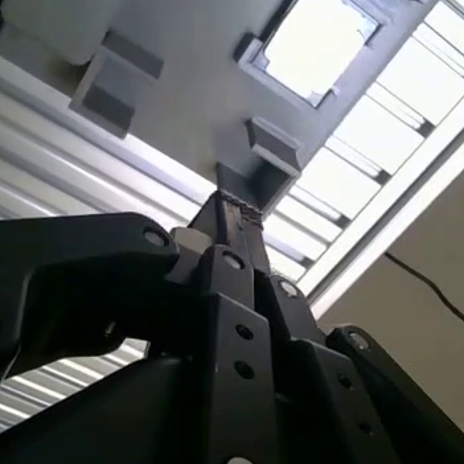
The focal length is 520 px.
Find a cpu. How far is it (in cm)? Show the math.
Position in the image: (317, 45)
Opposite edges: (283, 17), (351, 63)
Span in the image = sqrt((351 - 283)^2 + (63 - 17)^2) = 82 px
Actual span ≈ 4.4 cm
Distance from the camera = focal length * actual span / span in the image = 520 * 4.4 / 82 = 27.9 cm
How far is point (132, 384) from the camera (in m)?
0.079
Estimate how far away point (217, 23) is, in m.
0.285
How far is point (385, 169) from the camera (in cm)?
33.9
